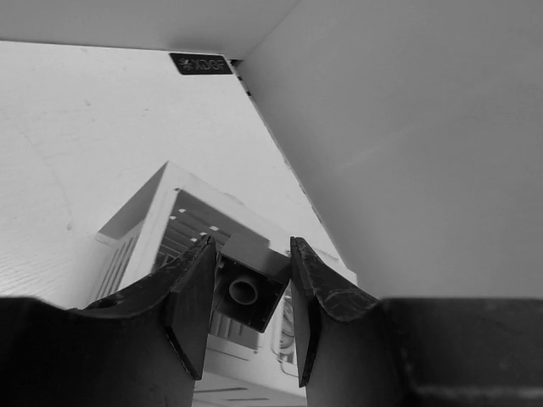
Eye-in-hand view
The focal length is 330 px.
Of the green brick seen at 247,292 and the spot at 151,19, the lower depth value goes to the green brick seen at 247,292.
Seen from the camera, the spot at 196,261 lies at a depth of 10.9 centimetres.
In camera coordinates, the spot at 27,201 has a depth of 25.7 centimetres.
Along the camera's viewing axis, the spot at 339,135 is 51.6 centimetres out.
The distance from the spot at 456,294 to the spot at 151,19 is 54.8 centimetres.
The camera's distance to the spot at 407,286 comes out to 52.8 centimetres.
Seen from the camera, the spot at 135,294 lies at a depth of 8.1 centimetres.
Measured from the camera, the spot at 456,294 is 49.3 centimetres away.
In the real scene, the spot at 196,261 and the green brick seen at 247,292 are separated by 4.6 centimetres, point to point.
